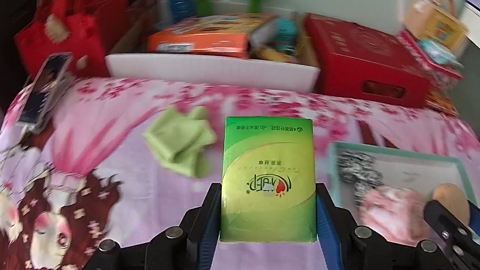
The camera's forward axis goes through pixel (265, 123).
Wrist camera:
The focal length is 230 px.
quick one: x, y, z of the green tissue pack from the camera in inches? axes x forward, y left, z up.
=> [4.0, 0.0, -1.1]
